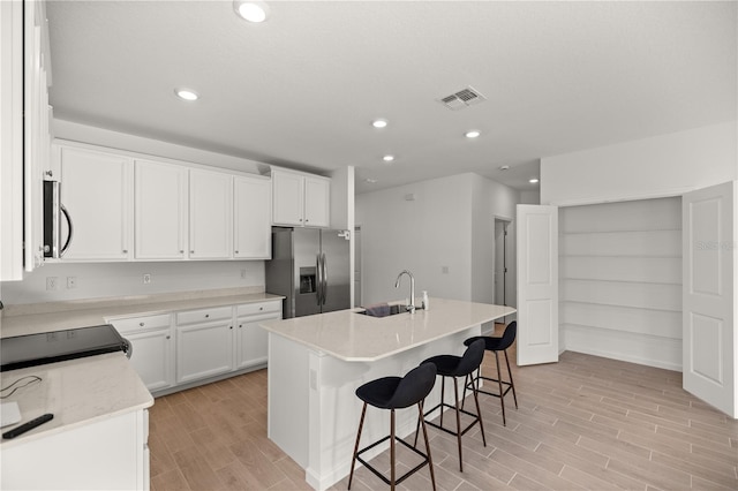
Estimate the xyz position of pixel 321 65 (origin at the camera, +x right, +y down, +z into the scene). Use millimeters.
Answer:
(-312, -1178, 2303)

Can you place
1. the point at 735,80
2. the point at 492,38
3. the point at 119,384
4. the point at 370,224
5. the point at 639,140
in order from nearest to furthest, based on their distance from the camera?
the point at 119,384, the point at 492,38, the point at 735,80, the point at 639,140, the point at 370,224

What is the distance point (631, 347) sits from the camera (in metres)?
4.48

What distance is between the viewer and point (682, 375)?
13.2 feet

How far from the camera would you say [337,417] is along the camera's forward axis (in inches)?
87.5

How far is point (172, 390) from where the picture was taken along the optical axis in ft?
11.5

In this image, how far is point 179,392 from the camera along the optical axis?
3.55m

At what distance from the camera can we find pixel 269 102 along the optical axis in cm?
286

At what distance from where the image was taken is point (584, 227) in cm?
482

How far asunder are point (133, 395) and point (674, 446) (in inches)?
137

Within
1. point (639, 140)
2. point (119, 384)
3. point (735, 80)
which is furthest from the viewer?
point (639, 140)

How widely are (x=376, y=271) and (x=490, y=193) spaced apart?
8.32 ft

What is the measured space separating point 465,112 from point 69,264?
12.9 feet

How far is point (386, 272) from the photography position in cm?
669

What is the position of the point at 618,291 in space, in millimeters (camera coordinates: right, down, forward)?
(3238, 591, 4574)

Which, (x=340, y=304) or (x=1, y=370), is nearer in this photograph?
(x=1, y=370)

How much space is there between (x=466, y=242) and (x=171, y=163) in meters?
4.09

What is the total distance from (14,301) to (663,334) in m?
6.74

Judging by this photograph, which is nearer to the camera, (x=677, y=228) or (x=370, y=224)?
(x=677, y=228)

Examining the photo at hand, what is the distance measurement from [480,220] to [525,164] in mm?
1136

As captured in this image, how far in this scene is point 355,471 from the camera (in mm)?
2250

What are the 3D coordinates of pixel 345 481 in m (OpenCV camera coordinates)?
(-0.15, 1.45, 2.17)

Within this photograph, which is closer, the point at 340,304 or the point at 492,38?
the point at 492,38
